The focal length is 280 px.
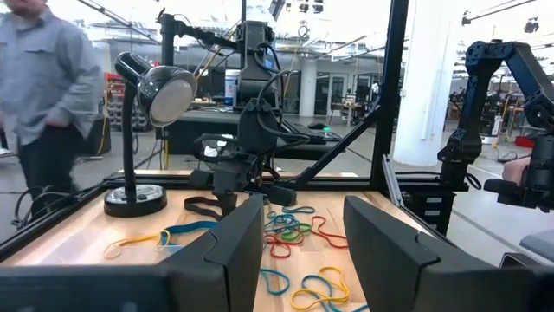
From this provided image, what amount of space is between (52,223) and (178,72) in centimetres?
36.8

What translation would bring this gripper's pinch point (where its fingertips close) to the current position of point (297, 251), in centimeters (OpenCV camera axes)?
(2.0, 13.9, 36.7)

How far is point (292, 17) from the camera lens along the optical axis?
429.5 cm

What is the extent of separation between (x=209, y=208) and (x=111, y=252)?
0.699 feet

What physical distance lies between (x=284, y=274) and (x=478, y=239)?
223.1 cm

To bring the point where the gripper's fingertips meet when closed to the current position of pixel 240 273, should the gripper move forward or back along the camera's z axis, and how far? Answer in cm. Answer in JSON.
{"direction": "back", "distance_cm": 4.2}

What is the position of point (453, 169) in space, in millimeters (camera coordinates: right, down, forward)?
(490, 31, 785)

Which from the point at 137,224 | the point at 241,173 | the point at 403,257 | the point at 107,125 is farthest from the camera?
the point at 107,125

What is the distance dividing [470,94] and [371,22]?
4294 millimetres

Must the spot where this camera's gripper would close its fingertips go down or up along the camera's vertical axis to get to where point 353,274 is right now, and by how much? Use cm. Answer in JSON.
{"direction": "down", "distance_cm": 15.7}

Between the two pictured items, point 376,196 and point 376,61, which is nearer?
point 376,196

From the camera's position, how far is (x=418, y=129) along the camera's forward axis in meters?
3.529

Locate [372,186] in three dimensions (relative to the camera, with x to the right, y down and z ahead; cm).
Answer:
(26.2, 7.9, 78.6)

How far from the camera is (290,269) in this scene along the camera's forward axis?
1.422 ft

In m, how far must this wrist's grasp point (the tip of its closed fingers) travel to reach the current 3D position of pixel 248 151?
0.353

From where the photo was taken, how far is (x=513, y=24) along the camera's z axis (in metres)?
4.110

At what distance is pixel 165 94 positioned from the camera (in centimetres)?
51.5

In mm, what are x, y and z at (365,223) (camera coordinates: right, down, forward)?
(26, 20, 85)

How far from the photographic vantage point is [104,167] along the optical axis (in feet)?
10.042

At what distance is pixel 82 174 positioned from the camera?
2845mm

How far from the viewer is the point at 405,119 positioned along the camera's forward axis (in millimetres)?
3584

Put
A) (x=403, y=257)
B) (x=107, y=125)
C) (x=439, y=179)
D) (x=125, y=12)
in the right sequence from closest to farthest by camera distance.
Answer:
1. (x=403, y=257)
2. (x=439, y=179)
3. (x=107, y=125)
4. (x=125, y=12)

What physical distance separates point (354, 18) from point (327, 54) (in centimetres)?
66.4

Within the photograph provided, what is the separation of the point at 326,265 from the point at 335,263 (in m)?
0.016

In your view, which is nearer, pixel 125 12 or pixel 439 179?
pixel 439 179

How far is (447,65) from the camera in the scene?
331.0cm

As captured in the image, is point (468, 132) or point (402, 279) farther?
point (468, 132)
